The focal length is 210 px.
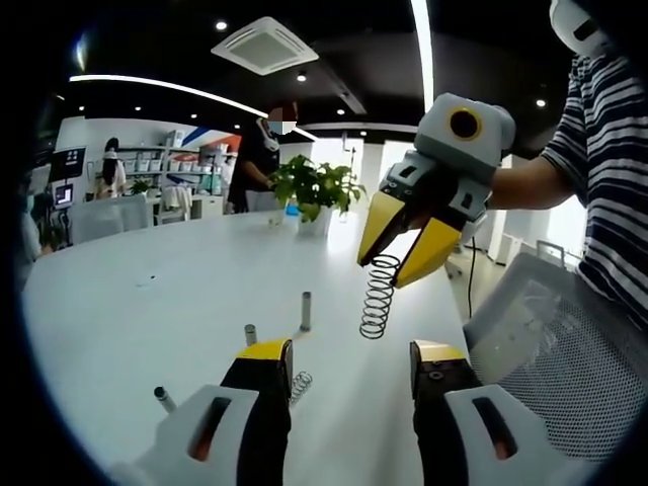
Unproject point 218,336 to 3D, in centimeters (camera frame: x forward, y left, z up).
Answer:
(23.0, 16.4, -11.4)

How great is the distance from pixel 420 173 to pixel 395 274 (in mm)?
92

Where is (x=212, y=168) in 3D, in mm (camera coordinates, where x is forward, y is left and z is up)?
(3298, 2483, 1534)

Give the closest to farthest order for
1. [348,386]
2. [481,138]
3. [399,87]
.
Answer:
[481,138], [348,386], [399,87]

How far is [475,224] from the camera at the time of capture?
12.3 centimetres

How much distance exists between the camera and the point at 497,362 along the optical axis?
211mm

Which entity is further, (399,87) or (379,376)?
(399,87)

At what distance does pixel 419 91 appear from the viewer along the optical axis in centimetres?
249.1

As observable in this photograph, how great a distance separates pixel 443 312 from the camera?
0.369m

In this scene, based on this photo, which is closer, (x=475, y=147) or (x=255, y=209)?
(x=475, y=147)

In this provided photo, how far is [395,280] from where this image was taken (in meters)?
0.103

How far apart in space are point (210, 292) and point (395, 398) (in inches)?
13.41

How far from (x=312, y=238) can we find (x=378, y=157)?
12.751 feet

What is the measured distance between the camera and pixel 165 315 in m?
0.232

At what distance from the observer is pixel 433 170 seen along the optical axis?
0.521 feet

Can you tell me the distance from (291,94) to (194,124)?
7.621 feet

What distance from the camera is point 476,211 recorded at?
12.7cm

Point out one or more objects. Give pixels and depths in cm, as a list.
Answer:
- pins (305, 311): 27.0 cm
